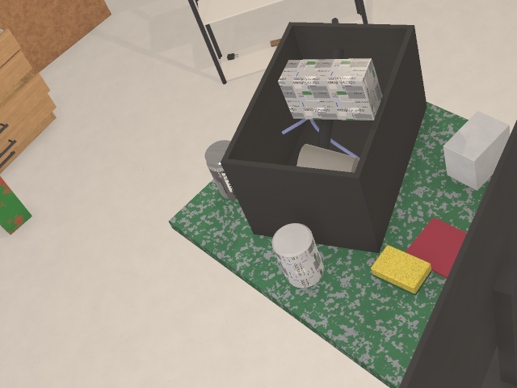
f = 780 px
- Is it pixel (186, 157) or the can located at (298, 255) that's closer to the camera? Tell me briefly.
- Going with the can located at (298, 255).
- Could you check which is nearer to the camera, pixel (155, 127) or pixel (398, 149)? Answer in a sentence.
- It looks like pixel (398, 149) is nearer.
- Quick one: depth of the tile located at (438, 246)? Answer in a sentence.
- Its depth is about 1.42 m.
- Depth-wise, pixel (241, 308) or pixel (364, 225): which comes first? Answer in a sentence.
- The closer one is pixel (364, 225).
- What distance is the box located at (476, 149) from the camera at? Tell me briefly.
- About 1.43 m.
- Is pixel (432, 4) out past 1 m from the camera? Return a boolean.
- true
- Straight-line distance, the tile located at (438, 246) to the can located at (298, 255)? Answer in a sentence.
- I get 0.26 m.
- What's the camera's distance to pixel (380, 55)? Answer in a sentence.
- It's about 1.57 m away.
